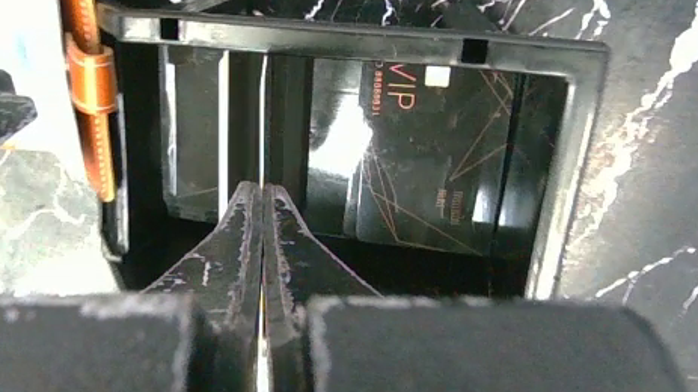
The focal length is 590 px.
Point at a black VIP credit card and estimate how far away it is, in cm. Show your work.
Location: (424, 186)
Opposite edges: (367, 149), (502, 165)
Apparent size = sqrt((502 - 367)**2 + (165 - 149)**2) = 136 px
Real size ~ 5.2 cm
Distance from the camera = focal length * real size / apparent size = 590 * 5.2 / 136 = 22.6 cm
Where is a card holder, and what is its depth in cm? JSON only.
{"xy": [92, 80], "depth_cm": 20.7}
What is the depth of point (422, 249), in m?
0.243
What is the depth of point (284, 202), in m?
0.127
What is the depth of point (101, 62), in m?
0.205
